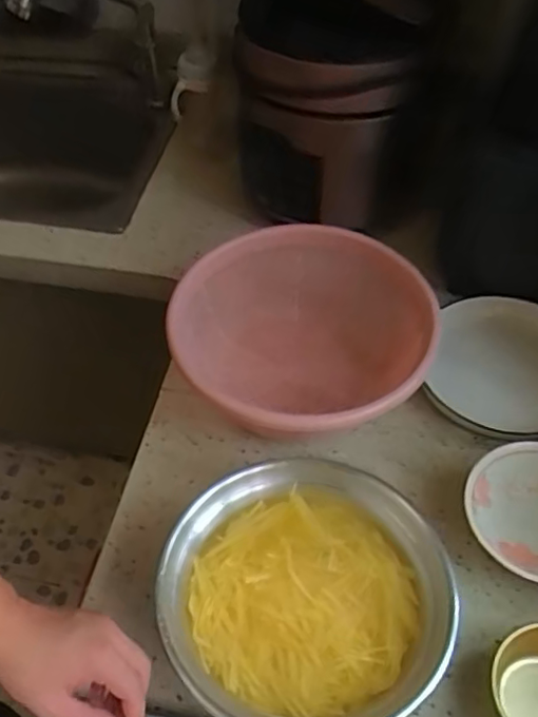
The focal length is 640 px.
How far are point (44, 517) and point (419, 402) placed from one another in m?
1.067

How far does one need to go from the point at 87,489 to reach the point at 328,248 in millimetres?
1001

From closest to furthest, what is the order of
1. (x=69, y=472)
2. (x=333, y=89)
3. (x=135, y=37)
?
1. (x=333, y=89)
2. (x=135, y=37)
3. (x=69, y=472)

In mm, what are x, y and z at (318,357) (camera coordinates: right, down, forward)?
(59, 3, 813)

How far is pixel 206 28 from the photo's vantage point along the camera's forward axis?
1085 mm

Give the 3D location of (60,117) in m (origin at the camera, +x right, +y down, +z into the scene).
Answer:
(-0.396, -0.446, 1.251)

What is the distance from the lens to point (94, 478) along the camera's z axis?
1565 mm

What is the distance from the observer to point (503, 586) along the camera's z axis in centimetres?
62.8

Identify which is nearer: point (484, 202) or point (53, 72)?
point (484, 202)

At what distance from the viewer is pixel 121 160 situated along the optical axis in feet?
4.119

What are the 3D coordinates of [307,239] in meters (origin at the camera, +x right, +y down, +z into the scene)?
(0.044, -0.139, 0.814)

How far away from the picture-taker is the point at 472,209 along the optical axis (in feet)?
2.902

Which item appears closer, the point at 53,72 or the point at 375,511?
the point at 375,511

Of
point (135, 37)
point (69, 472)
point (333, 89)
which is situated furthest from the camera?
point (69, 472)

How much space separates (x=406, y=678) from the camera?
53.1cm

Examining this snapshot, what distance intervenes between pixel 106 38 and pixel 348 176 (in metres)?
0.538

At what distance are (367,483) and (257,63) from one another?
0.516 meters

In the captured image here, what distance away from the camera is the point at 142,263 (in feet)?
3.042

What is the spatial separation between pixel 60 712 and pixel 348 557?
0.288m

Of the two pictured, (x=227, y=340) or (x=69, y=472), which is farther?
(x=69, y=472)

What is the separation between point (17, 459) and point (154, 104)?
2.993 feet

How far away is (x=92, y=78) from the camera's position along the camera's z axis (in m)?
1.213

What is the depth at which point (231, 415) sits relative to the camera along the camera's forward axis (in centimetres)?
75.1
